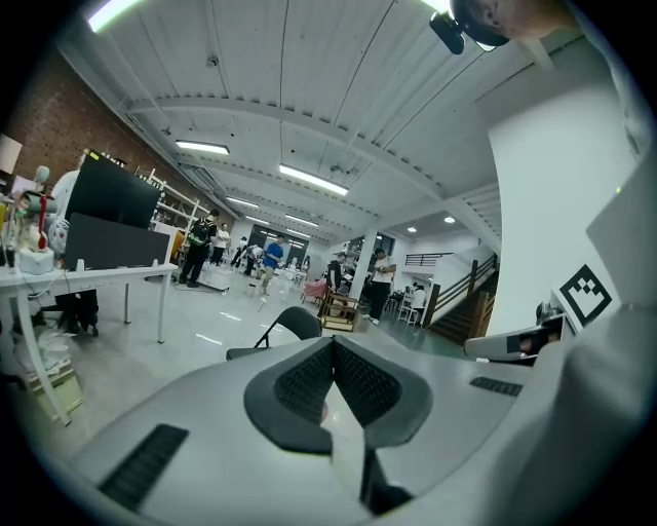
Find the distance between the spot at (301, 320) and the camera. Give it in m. Roughly 1.067 metres.
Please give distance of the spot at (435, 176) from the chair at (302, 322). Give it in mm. Best guess: 2622 millimetres.
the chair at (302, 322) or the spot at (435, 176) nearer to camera I'd say the chair at (302, 322).
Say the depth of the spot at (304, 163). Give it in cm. About 266.5 centimetres from the camera.
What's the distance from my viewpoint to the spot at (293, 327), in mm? I'd say 1065 millimetres.
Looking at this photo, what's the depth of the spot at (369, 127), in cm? Somewhere near 154.6 centimetres.
